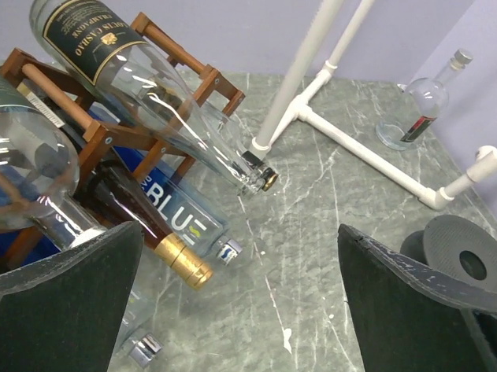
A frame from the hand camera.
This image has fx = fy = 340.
Which edge of the wine bottle located at x=106, y=55, left or right as the camera sees it, should a person grab to hold it at the end nearest the gripper?
[a] right
[b] left
[a]
If you stood opposite the camera facing the lens, which side is the rack located at x=106, y=135 on, right or left?
[a] left
[b] right
[b]
The silver cap located at x=148, y=346 never gets reached by a sideways scan starting at the image centre if the scan goes which way, left or right?
[a] left
[b] right
[b]
